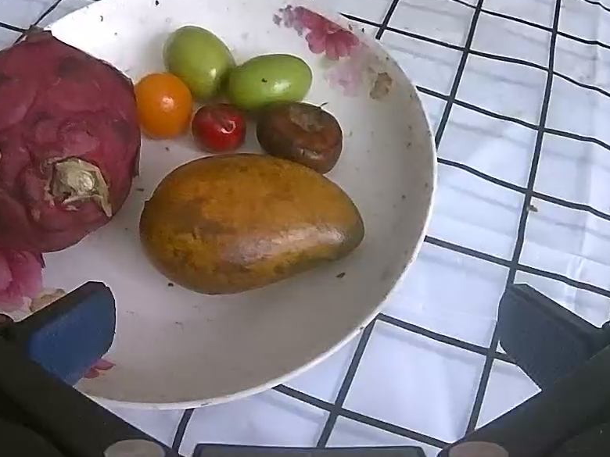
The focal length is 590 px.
**Question:** Viewing this photo on a small screen that starts at the top and scrolls down, which of the small orange fruit at (162, 104) or the brown mango comes into view first?
**Answer:** the small orange fruit

**Question:** The small orange fruit at (162, 104) is not as close as the dark round fruit at (301, 137) to which side edge of the photo, right or left?
**Answer:** right

**Question:** Which way should the small orange fruit at (162, 104) slide to reach the nearer side edge of the photo, right or left?
**Answer:** left

**Question:** After turning the image 90 degrees clockwise, is the brown mango above or below the red dragon fruit at (43, 143)?
**Answer:** below

**Question:** If the brown mango is towed to the left on screen, is it being pulled toward the red dragon fruit at (43, 143)?
**Answer:** yes

